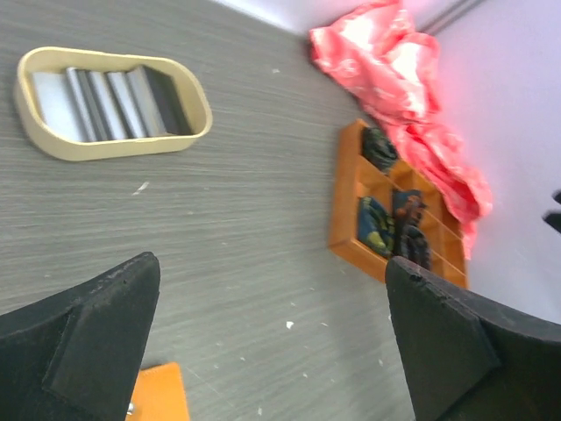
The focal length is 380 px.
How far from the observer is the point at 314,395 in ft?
1.499

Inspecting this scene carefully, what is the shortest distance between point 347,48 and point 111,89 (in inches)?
19.40

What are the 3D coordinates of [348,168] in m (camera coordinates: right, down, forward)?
(0.113, -0.069, 0.631)

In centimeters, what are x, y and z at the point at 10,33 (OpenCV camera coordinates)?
(-26.5, -17.3, 36.6)

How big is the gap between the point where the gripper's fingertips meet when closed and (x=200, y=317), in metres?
0.274

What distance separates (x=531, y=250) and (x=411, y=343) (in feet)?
2.604

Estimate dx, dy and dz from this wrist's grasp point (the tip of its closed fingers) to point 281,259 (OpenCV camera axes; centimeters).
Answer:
(0.6, 4.5, 35.0)

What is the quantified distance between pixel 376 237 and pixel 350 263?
0.204 ft

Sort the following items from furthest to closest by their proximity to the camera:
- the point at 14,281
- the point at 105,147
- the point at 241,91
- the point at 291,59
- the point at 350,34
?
the point at 350,34 → the point at 291,59 → the point at 241,91 → the point at 105,147 → the point at 14,281

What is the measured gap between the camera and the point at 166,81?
436 millimetres

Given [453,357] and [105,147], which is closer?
[453,357]

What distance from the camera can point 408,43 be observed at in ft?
2.552

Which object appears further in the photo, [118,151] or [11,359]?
[118,151]

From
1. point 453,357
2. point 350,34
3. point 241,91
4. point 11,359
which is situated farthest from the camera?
point 350,34

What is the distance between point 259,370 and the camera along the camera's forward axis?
41.9 centimetres

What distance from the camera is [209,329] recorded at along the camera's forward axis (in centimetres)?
39.8

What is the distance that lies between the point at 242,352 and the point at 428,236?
0.457m

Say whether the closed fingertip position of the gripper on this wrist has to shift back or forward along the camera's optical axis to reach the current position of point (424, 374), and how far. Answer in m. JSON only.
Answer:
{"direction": "back", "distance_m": 0.041}

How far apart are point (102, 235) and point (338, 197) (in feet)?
1.209

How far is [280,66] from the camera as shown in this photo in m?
0.654

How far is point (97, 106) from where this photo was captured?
0.374m

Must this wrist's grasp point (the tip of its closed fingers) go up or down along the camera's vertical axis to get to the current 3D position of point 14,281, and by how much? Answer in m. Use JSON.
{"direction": "down", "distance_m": 0.039}

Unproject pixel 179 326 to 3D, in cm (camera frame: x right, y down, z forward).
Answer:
(-10.1, 11.6, 37.7)

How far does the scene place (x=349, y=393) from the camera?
1.624ft

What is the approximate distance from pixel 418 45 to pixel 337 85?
0.200 m

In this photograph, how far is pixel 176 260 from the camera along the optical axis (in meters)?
0.400

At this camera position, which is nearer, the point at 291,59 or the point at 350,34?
the point at 291,59
